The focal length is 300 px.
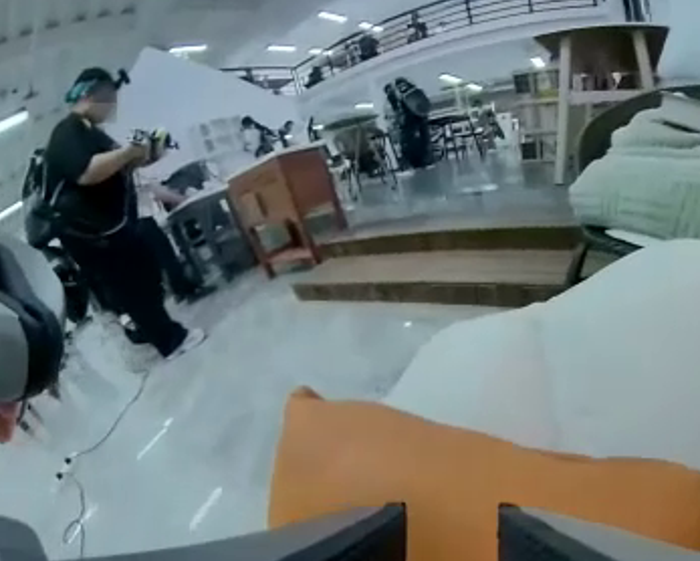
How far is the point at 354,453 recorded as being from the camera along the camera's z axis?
0.639 feet

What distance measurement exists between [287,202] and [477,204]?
1.08m

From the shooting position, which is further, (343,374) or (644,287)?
(343,374)

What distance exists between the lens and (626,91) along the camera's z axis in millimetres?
966

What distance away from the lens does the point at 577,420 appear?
0.656 ft

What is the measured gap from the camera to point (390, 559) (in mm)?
75

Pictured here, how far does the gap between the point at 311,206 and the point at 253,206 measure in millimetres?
386

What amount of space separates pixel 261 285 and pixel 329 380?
4.466 ft

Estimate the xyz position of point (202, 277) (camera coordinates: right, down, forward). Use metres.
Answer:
(-1.336, -0.061, 2.829)

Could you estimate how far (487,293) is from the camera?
1015 millimetres

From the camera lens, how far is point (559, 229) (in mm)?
1049

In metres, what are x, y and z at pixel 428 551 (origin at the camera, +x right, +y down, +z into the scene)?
(0.036, 0.155, 0.127)

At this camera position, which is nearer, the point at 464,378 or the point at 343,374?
the point at 464,378

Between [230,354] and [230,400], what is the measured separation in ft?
1.21

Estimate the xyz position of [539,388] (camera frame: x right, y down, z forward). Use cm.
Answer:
(18.1, 10.1, 24.1)

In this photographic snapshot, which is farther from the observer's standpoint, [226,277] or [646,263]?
[226,277]

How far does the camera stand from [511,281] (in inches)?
37.68

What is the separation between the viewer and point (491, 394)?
0.26 meters

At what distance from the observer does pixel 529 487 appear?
13.0 centimetres

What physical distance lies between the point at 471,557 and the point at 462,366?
0.689 ft

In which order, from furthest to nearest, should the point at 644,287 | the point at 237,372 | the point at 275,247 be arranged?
the point at 275,247
the point at 237,372
the point at 644,287

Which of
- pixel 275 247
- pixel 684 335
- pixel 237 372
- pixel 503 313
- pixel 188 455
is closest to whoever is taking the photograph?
pixel 684 335

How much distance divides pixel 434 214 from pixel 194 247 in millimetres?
2159
